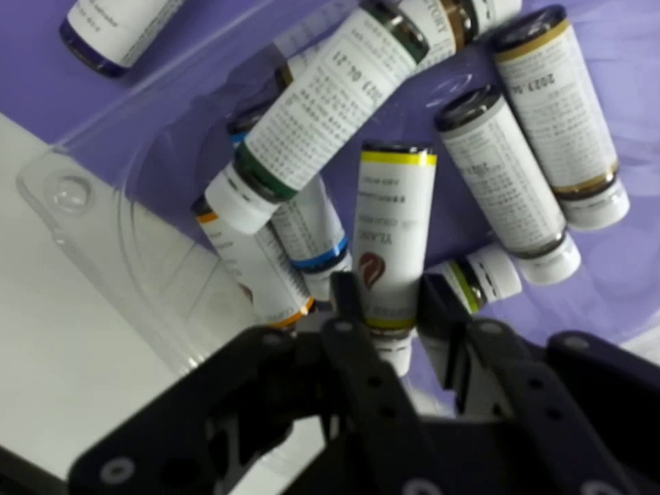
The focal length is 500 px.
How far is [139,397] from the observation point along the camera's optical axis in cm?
25.2

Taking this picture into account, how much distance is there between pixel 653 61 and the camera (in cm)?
18.8

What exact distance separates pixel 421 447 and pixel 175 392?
4.9cm

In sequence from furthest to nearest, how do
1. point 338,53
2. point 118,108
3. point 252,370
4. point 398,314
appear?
point 118,108 → point 398,314 → point 338,53 → point 252,370

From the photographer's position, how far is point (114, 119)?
0.618ft

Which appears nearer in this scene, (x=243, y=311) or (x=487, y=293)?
(x=487, y=293)

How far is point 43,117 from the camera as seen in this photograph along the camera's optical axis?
7.39 inches

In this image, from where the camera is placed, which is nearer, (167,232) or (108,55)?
(108,55)

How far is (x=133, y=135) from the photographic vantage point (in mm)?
191

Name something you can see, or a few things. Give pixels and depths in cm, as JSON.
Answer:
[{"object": "small white cylindrical bottle", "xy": [392, 221], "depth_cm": 15.7}]

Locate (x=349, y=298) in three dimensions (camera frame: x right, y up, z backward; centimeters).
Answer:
(0.6, -1.5, -14.7)

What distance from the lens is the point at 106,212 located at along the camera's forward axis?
20.5cm

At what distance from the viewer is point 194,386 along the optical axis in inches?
3.95

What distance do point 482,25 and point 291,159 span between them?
0.243ft

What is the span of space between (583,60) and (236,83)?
124mm

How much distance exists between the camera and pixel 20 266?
217 mm

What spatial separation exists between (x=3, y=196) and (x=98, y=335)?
0.08 metres

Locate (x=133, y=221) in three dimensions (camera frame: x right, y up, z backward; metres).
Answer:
(-0.082, 0.011, -0.206)
